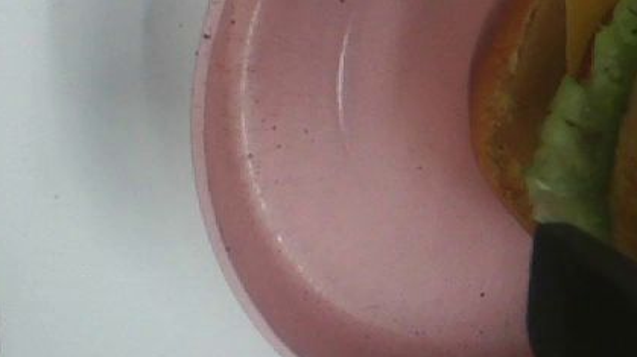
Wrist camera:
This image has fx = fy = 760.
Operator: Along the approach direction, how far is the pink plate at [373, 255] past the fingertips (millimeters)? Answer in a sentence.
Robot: Projected onto the approach axis, the distance from the fingertips to the pink plate at [373, 255] comes to 83 millimeters.
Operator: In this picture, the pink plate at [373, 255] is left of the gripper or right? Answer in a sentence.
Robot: Relative to the end effector, the pink plate at [373, 255] falls on the right.
